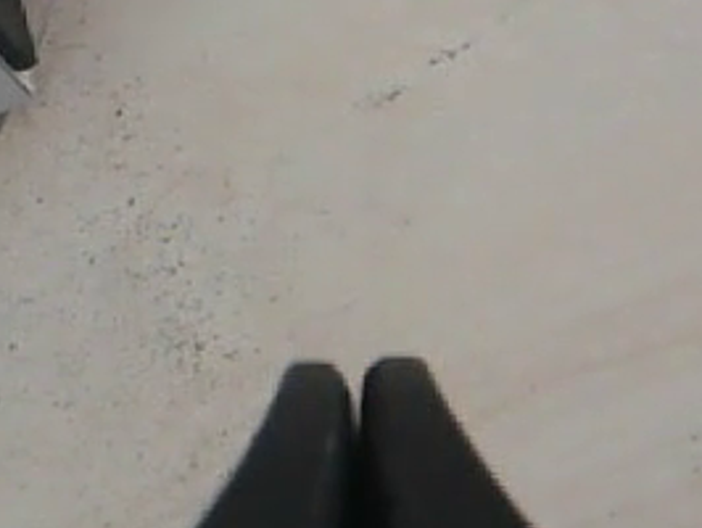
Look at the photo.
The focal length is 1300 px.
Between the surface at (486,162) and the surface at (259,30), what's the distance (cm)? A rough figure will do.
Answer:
Approx. 6 cm
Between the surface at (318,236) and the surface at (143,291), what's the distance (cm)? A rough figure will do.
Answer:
Approx. 4 cm
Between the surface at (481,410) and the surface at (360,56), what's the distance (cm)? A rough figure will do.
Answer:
Approx. 8 cm
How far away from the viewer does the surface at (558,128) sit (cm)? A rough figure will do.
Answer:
Approx. 25 cm
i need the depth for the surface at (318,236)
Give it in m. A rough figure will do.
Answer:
Approx. 0.26 m
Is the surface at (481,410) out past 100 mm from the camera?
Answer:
Yes
